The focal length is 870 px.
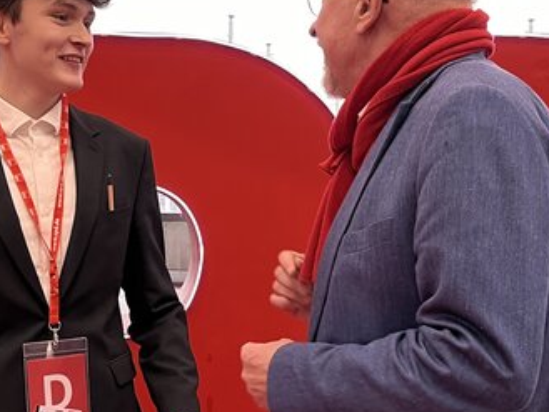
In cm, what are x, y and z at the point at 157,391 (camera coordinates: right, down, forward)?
(-21, 34, 157)

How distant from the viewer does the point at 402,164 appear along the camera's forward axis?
1.13 meters

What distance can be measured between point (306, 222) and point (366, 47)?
1491mm

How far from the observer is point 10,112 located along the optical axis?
157cm

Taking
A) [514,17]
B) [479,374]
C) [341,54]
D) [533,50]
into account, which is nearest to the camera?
[479,374]

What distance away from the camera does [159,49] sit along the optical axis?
8.84 ft

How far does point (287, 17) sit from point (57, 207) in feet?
7.71

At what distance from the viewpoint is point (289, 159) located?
2.72 m

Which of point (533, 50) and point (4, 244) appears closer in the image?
point (4, 244)

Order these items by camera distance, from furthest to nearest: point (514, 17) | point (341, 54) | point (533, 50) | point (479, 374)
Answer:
point (514, 17) > point (533, 50) > point (341, 54) > point (479, 374)

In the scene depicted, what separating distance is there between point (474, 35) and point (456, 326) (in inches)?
16.5

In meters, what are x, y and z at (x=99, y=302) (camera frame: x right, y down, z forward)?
(-0.31, 0.17, 1.53)

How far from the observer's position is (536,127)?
3.62ft

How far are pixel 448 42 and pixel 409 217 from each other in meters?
0.25

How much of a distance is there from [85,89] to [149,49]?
245 millimetres

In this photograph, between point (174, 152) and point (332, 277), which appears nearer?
point (332, 277)

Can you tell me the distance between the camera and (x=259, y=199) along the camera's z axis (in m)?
2.74

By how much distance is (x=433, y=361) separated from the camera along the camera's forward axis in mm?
1027

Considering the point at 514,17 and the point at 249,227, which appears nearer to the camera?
the point at 249,227

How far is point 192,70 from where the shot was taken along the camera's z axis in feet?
8.88

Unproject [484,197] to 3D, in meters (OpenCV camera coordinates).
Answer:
(0.24, -0.01, 1.04)

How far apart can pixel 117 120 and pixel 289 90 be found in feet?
1.80

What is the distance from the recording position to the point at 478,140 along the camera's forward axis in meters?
1.06
